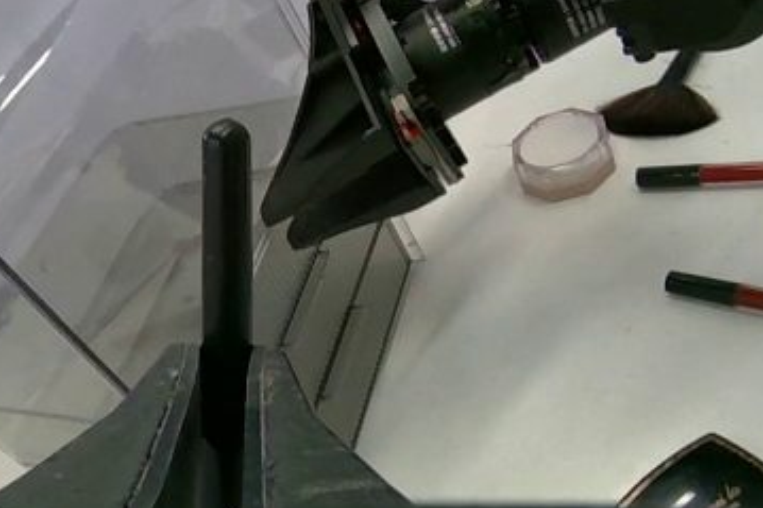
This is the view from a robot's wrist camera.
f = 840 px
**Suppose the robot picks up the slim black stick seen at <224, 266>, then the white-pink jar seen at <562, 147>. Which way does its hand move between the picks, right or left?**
Right.

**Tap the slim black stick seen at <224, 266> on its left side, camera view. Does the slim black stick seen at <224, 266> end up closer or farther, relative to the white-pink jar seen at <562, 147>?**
Closer.

